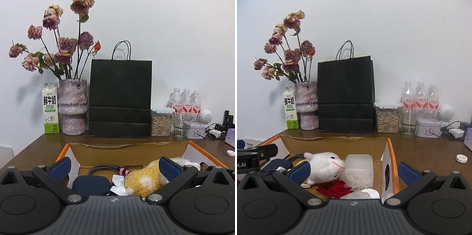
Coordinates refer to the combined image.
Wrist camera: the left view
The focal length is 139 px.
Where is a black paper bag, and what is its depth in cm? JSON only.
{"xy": [120, 98], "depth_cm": 55.9}
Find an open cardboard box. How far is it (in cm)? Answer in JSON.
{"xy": [129, 151], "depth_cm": 34.3}
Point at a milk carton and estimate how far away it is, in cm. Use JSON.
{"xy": [50, 109], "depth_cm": 57.5}
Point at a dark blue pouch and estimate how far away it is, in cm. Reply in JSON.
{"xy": [90, 183], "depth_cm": 23.7}
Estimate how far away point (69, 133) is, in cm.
59.0
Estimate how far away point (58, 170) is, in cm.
11.2
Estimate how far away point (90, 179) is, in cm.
24.9
